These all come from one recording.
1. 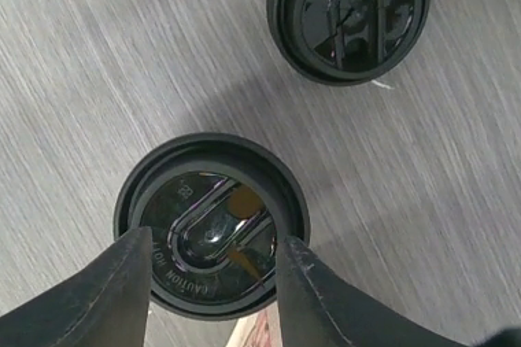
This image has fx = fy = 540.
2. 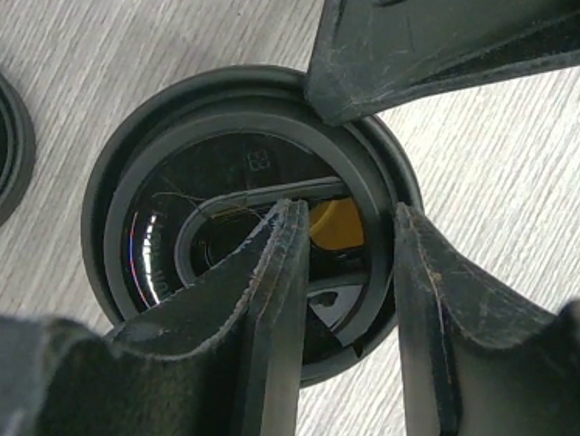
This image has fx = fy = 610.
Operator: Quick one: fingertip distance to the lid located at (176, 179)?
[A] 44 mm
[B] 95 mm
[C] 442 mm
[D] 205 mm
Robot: A
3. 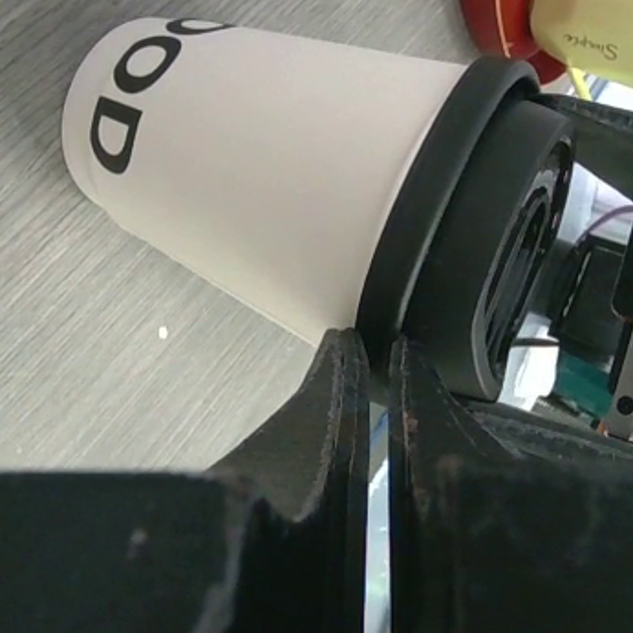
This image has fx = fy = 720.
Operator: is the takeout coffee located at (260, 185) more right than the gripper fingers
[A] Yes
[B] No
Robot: B
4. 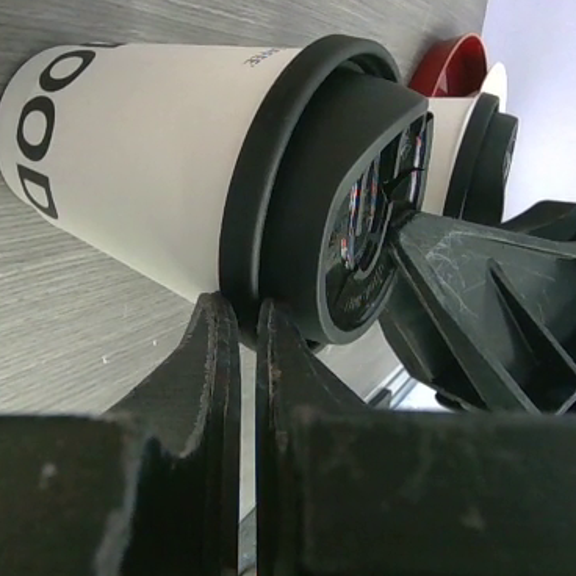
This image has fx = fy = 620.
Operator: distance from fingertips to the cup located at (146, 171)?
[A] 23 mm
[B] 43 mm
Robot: B
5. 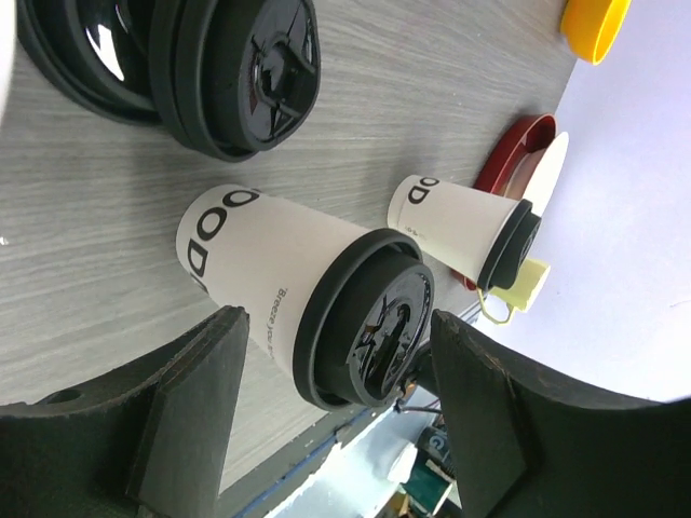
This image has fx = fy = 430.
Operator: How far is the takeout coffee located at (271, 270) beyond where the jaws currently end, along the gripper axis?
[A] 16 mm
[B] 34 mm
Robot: B
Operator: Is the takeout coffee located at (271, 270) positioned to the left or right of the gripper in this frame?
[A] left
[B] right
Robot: A
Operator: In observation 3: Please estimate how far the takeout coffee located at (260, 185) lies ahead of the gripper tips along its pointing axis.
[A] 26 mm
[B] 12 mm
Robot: A
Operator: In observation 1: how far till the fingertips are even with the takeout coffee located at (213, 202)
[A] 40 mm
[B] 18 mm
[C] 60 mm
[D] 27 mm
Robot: C
